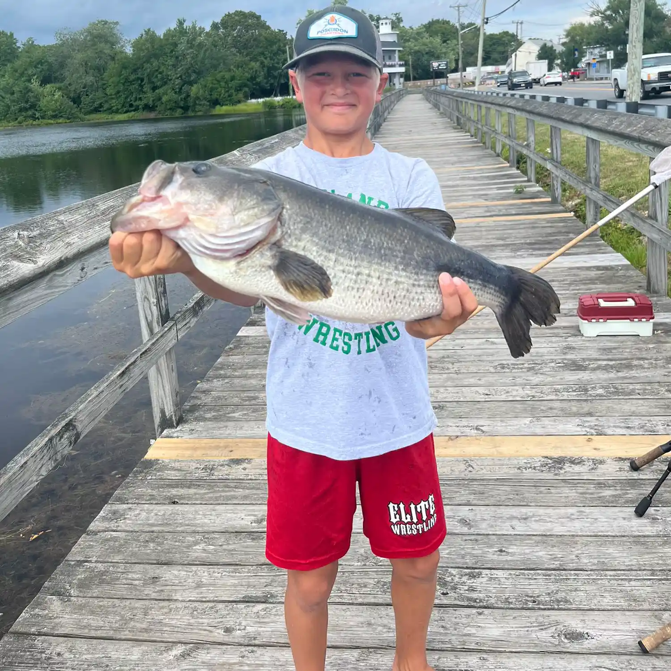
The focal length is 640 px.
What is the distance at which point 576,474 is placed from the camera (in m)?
3.23

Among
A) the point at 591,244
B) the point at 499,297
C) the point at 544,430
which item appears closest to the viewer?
the point at 499,297

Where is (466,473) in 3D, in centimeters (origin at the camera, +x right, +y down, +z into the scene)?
(68, 72, 332)

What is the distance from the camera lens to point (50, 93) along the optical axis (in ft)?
247

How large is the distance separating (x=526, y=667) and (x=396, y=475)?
85cm

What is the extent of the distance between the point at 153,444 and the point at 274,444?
2045 millimetres

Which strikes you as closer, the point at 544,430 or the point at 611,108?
the point at 544,430

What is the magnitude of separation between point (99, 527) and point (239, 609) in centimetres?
96

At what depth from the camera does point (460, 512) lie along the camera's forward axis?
302cm

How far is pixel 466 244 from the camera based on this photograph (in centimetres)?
796

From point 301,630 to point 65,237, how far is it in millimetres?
1844

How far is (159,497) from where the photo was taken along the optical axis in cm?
327

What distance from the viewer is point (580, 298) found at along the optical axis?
514 cm

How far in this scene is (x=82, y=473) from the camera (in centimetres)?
530

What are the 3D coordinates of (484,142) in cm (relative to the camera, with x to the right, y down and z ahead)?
(437, -568, 1877)

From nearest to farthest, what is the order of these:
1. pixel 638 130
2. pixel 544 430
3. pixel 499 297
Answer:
pixel 499 297 < pixel 544 430 < pixel 638 130

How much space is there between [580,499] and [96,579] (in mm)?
2215

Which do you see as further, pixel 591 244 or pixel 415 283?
pixel 591 244

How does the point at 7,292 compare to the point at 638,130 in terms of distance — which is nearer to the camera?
the point at 7,292

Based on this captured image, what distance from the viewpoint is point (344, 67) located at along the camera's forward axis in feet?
6.55

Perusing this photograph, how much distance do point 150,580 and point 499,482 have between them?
5.65 feet

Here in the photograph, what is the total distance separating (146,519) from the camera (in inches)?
122

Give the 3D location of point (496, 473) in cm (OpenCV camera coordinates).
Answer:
(83, 71, 330)
